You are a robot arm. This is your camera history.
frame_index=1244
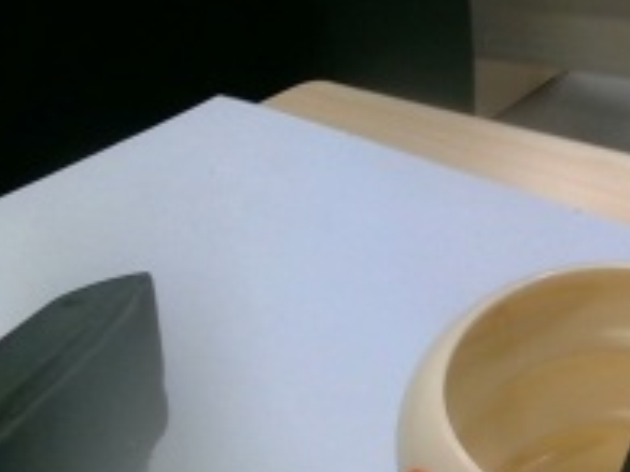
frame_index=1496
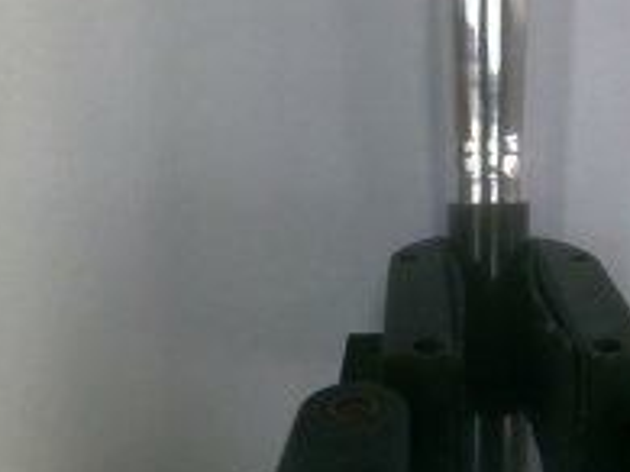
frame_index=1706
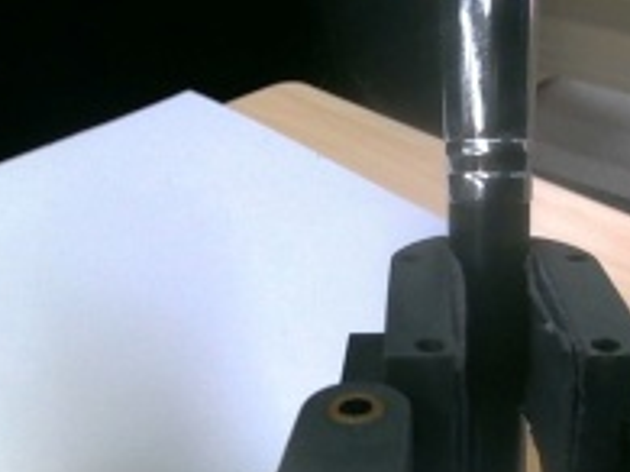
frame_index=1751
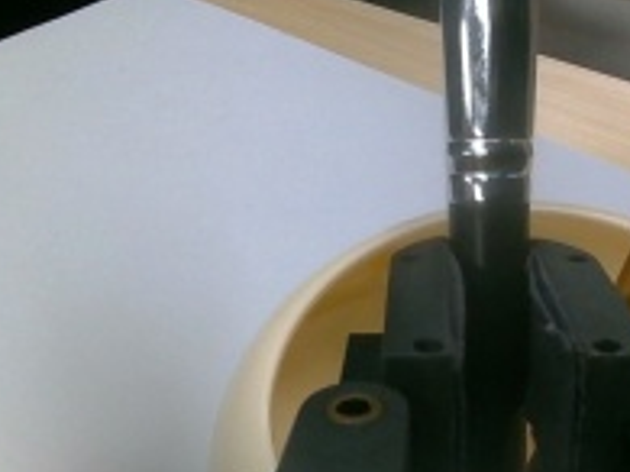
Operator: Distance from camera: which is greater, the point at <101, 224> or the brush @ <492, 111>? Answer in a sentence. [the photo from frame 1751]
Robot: The point at <101, 224> is the more distant one.
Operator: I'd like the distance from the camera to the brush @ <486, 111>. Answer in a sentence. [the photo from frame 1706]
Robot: The brush @ <486, 111> sits about 8.3 cm away.
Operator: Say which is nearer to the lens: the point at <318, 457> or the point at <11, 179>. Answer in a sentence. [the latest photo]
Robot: The point at <318, 457> is closest.
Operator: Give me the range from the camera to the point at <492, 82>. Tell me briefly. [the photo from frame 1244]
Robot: Somewhere near 197.9 cm.
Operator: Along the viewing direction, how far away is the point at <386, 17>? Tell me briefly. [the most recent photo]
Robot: Roughly 52.0 cm.
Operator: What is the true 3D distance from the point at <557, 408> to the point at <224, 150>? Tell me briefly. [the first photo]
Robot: Best guess: 40.4 cm.
